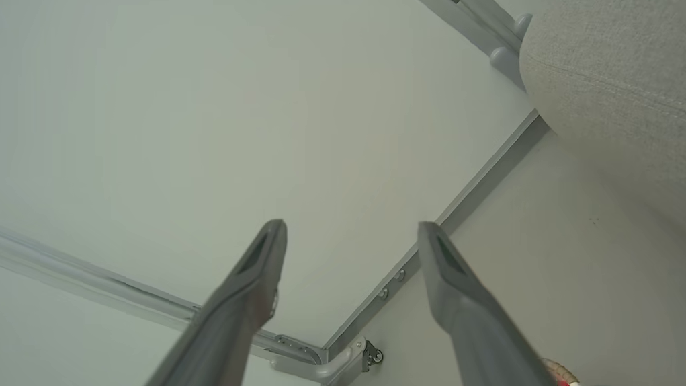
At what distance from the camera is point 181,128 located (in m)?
0.69

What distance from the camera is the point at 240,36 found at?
61.4 centimetres

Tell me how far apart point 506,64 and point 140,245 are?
36.71 inches

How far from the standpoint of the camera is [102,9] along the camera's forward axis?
578 mm

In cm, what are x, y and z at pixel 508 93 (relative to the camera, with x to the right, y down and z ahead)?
(33.4, -20.2, 67.0)

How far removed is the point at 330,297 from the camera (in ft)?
3.02

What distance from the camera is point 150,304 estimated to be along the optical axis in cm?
83.0

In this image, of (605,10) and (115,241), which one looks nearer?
(605,10)

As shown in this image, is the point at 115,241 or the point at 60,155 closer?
the point at 60,155

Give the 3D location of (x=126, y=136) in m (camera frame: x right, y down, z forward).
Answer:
(-0.458, -0.120, 0.688)

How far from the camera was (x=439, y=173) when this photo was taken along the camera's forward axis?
0.75m

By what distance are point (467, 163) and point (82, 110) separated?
82.2cm

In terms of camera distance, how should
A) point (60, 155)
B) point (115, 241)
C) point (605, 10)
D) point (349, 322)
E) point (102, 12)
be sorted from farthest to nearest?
1. point (349, 322)
2. point (115, 241)
3. point (60, 155)
4. point (102, 12)
5. point (605, 10)

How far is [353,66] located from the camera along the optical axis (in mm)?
642

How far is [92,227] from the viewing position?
0.79 meters

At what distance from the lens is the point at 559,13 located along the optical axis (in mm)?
324

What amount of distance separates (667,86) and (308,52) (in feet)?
1.78

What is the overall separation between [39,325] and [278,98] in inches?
27.18

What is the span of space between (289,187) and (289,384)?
0.53 m

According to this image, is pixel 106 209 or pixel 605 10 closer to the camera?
pixel 605 10

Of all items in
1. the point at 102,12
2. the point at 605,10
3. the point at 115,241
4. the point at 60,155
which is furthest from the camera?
the point at 115,241

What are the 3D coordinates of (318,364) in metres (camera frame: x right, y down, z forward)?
(-0.076, 0.522, 0.984)

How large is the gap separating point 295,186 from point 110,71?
1.401 feet
